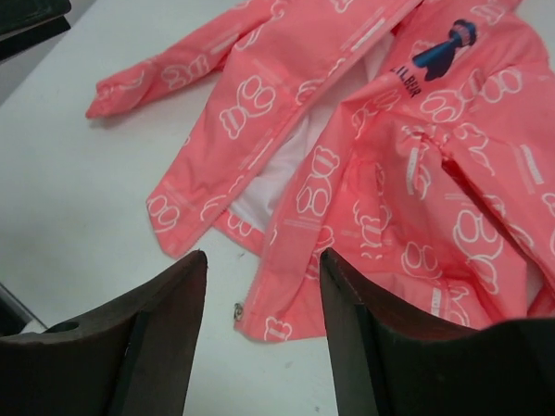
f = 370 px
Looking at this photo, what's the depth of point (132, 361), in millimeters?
70 mm
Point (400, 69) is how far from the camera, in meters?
0.359 m
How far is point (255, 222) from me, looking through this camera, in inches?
15.5 in
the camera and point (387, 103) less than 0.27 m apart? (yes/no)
no
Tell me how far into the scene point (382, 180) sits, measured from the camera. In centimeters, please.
35.2 cm
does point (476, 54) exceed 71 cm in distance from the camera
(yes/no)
no
